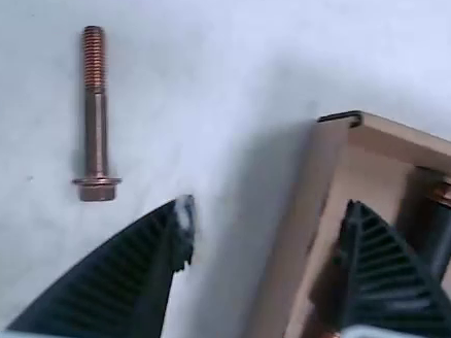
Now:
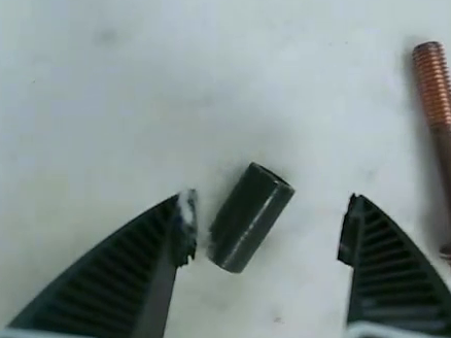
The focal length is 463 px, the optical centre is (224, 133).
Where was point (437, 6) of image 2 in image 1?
[107, 0]
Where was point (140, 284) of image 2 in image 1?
on the gripper
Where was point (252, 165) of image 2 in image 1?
out of view
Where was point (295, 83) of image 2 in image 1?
out of view
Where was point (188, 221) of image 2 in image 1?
on the gripper
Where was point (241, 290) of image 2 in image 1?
out of view
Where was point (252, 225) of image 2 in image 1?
out of view
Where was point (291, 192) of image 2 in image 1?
out of view
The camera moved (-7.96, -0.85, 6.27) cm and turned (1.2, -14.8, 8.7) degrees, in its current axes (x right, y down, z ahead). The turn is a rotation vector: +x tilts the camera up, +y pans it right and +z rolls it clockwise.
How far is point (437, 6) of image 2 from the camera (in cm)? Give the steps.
Match in image 1: (107, 0)
Lens distortion: small
Without the rotation = (107, 0) rotated by (-1.2, 14.8, -8.7) degrees = (212, 24)
Shift in x = 212 − 437 = -225 px
Pixels from centre = 212 − 224 = -12 px
Depth = (focal length × move right − pixels from centre × move ahead) / shift = (463 × (-7.96) − (-12) × 6.27) / (-225) = (-3685.48 − (-75.24)) / (-225) = -3610.24 / (-225) = 16.0 cm
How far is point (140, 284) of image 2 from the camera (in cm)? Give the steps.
Match in image 1: it moves with the camera, so can't triangulate
Estimated depth ≈ 9.7 cm
